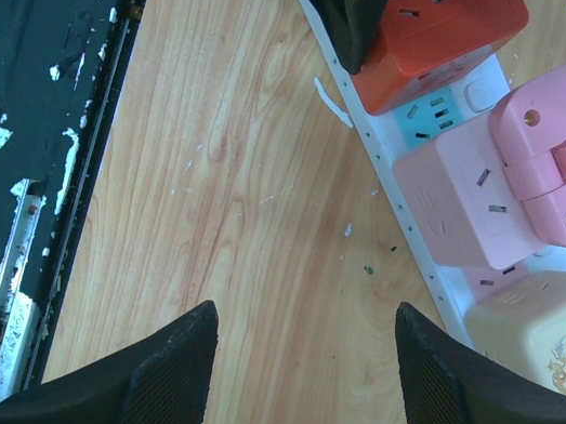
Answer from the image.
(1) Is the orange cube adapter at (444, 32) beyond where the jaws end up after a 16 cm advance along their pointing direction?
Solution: no
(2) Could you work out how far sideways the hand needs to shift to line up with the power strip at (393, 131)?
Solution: right 4.1 cm
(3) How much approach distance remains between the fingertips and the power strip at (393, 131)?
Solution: 11.8 cm
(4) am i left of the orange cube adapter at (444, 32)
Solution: yes
